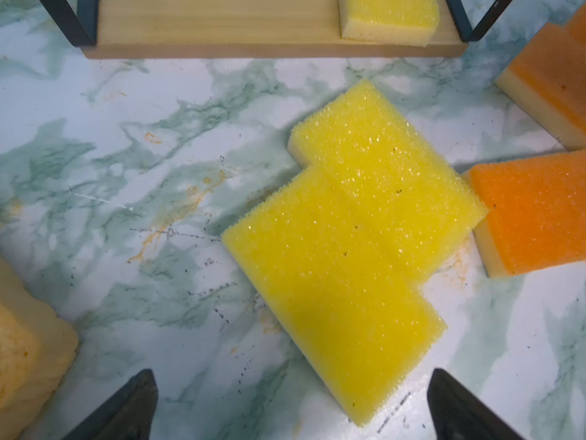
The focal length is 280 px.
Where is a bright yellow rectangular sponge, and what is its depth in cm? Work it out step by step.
Pixel: (390, 18)
Opposite edges: (340, 20), (438, 20)
Size in pixels = 438 − 340 = 98 px
Real size ≈ 7.2 cm
Distance = focal length × real size ÷ size in pixels = 280 × 7.2 ÷ 98 = 20.6 cm
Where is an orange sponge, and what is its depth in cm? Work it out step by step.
Pixel: (566, 213)
Opposite edges: (549, 155), (572, 261)
Size in pixels = √((572 − 549)² + (261 − 155)²) = 108 px
Real size ≈ 6.9 cm
Distance = focal length × real size ÷ size in pixels = 280 × 6.9 ÷ 108 = 17.9 cm
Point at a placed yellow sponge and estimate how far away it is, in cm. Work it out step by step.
Pixel: (354, 315)
Opposite edges: (288, 332), (386, 257)
Size in pixels = √((386 − 288)² + (332 − 257)²) = 123 px
Real size ≈ 6.7 cm
Distance = focal length × real size ÷ size in pixels = 280 × 6.7 ÷ 123 = 15.3 cm
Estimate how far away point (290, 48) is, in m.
0.207
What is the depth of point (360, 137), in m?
0.178
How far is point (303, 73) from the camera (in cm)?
21.2
